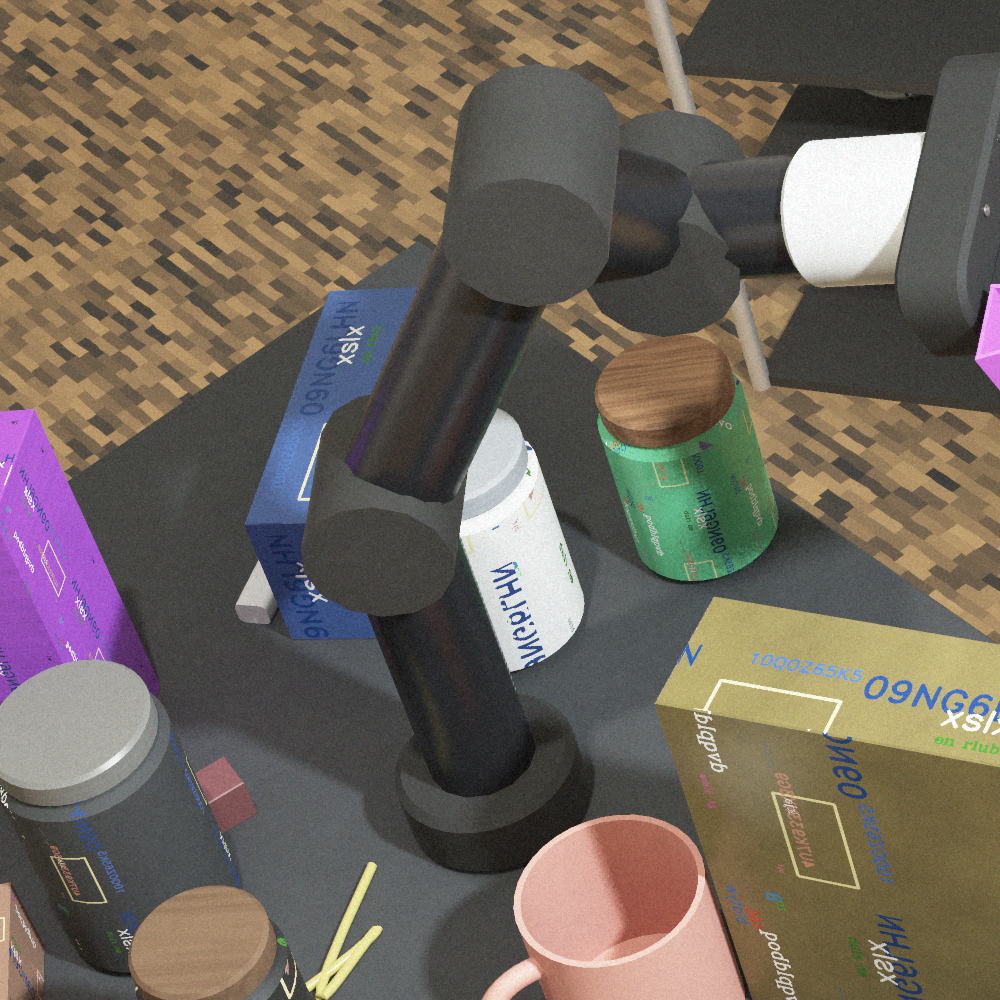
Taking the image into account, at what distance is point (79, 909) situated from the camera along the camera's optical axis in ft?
5.69

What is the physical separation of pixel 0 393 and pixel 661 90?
641 mm

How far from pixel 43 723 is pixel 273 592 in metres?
0.20

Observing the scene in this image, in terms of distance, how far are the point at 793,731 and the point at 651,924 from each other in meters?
0.22

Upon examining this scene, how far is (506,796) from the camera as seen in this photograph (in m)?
1.74

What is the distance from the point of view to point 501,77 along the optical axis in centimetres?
152.2

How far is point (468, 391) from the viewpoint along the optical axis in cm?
156.9

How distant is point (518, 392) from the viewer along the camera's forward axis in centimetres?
199.3

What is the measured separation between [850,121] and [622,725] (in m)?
1.29

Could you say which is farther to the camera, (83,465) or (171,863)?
(83,465)

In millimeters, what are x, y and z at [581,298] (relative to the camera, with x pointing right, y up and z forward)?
(69, 169, 3208)

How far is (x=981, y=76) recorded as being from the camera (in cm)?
154.2

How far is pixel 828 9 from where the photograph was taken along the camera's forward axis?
2853 millimetres

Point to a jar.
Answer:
(685, 458)

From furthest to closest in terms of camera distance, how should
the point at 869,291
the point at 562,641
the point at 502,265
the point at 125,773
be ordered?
the point at 869,291 > the point at 562,641 > the point at 125,773 > the point at 502,265

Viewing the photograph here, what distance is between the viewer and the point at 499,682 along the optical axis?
171.3 cm

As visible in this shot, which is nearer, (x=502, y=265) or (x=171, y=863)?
(x=502, y=265)

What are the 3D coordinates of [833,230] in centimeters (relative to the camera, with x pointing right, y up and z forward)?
(13.6, 11.0, 155.4)
